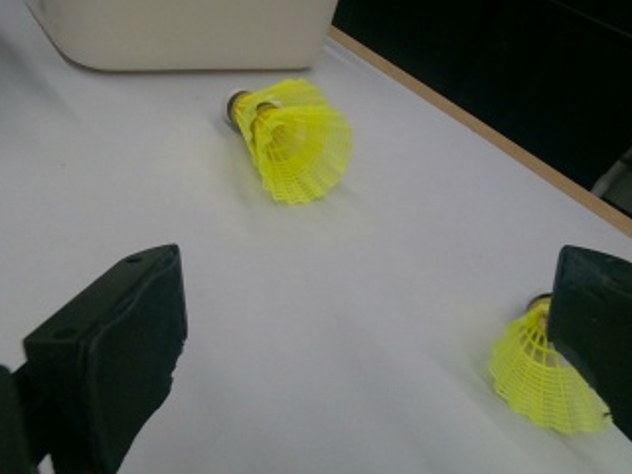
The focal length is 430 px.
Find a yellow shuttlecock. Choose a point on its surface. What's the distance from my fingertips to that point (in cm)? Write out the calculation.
Where the fingertips would meet: at (363, 261), depth ≈ 11.2 cm
Yellow shuttlecock: at (297, 133), depth ≈ 29.4 cm
Ahead = object depth - fingertip depth = 29.4 - 11.2 = 18.2 cm
Right of the fingertips ≈ -3.0 cm
Down from the fingertips ≈ -7.7 cm
Total distance = √(ahead² + right² + down²) = √(18.2² + (-3.0)² + (-7.7)²) = 20.0 cm
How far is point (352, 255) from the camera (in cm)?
25.8
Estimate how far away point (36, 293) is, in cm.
18.1
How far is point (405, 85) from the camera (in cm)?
54.9
